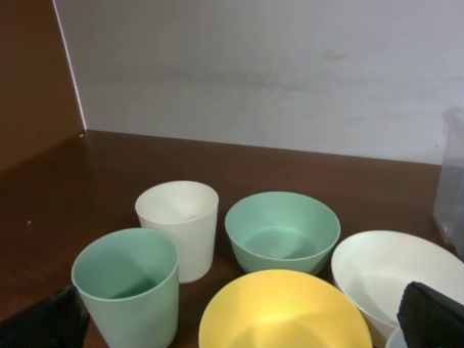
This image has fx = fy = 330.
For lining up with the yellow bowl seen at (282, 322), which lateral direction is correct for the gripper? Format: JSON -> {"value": "right"}
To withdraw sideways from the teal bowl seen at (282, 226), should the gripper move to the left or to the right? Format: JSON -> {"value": "left"}
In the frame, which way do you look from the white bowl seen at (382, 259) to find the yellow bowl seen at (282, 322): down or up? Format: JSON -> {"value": "down"}
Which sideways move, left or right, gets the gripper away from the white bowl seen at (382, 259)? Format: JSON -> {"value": "left"}
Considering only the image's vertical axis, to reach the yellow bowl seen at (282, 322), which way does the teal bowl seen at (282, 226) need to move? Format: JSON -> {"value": "down"}
